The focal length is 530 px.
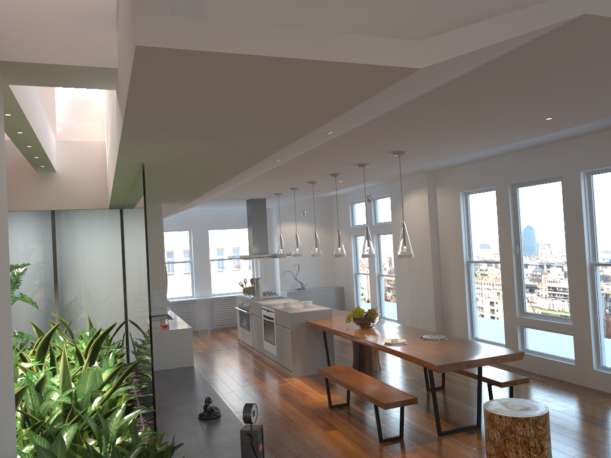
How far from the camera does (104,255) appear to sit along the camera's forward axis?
647cm

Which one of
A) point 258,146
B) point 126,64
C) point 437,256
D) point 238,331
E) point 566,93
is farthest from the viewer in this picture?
point 238,331

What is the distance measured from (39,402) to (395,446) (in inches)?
108

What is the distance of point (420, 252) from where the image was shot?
840 cm

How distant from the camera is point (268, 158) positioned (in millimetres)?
3411

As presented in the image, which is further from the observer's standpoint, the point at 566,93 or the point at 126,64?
the point at 566,93

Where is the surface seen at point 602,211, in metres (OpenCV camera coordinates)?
(3.15, -0.19, 5.61)

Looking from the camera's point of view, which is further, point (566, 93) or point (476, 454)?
point (476, 454)

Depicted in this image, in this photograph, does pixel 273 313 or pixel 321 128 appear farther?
pixel 273 313

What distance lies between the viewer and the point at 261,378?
6.84 meters

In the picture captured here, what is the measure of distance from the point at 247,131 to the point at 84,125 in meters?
4.77

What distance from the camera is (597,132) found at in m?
5.49

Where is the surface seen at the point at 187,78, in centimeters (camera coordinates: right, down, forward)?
(-37, -48, 167)

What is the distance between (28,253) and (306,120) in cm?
508

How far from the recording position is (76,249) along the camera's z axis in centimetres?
636

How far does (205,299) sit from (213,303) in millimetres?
197

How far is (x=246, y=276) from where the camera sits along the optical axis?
1175 cm

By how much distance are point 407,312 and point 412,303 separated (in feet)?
1.44

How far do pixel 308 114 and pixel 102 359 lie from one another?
3.27m

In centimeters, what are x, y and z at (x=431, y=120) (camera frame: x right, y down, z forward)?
(88, -75, 367)

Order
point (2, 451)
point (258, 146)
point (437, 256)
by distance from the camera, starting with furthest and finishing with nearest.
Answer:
point (437, 256) → point (258, 146) → point (2, 451)

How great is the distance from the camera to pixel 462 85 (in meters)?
2.84

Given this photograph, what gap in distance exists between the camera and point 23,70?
2.39 metres
